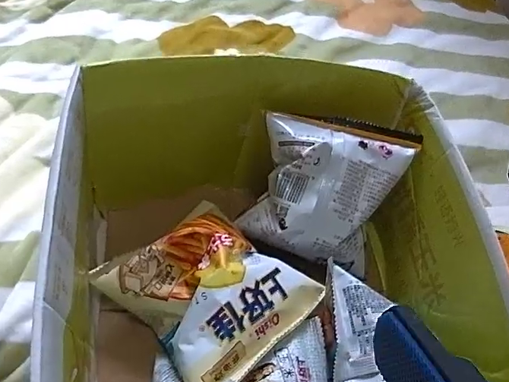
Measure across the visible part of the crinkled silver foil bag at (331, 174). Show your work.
True size: about 9.6 cm
Endpoints: (308, 260), (345, 125)
Apparent size = sqrt((345 - 308)^2 + (260 - 125)^2) = 140 px
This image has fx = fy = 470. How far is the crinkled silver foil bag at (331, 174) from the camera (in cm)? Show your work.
Distance = focal length * true size / apparent size = 470 * 9.6 / 140 = 32.2 cm
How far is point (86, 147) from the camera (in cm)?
31.4
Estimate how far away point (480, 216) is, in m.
0.249
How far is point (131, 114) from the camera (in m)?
0.312
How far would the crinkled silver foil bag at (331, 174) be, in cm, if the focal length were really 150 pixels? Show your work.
Distance = focal length * true size / apparent size = 150 * 9.6 / 140 = 10.3 cm
